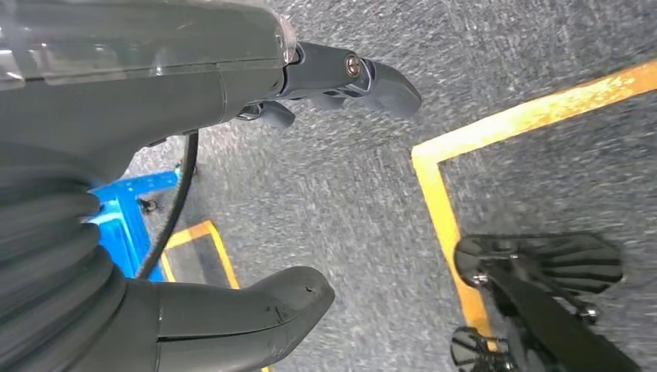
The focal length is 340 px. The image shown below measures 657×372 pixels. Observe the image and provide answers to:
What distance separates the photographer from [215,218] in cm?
102.0

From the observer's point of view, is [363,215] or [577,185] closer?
[577,185]

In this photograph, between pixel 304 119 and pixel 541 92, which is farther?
pixel 304 119

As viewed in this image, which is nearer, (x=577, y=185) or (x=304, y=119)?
(x=577, y=185)

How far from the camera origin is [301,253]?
0.85 metres

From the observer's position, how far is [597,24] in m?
0.45

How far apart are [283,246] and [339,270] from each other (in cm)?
17.6

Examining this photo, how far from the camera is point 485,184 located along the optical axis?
576mm

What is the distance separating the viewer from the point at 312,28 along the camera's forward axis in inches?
27.59

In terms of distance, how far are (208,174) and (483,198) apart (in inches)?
29.53

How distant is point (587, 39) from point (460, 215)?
318 millimetres

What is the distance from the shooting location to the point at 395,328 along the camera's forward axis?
0.74 meters

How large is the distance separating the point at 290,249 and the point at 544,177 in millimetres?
586

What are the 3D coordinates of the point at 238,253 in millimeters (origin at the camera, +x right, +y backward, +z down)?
(-268, -999, 193)

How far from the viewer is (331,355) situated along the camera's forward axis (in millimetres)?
868

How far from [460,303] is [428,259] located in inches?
4.06

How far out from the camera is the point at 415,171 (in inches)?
25.29

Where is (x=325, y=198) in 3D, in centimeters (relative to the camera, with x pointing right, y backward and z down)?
(-0.5, -77.4, 2.0)

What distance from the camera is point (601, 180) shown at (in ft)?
1.59

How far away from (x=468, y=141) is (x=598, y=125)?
178mm

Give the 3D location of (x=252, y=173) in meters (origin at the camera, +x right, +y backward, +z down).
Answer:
(-0.200, -0.895, -0.042)
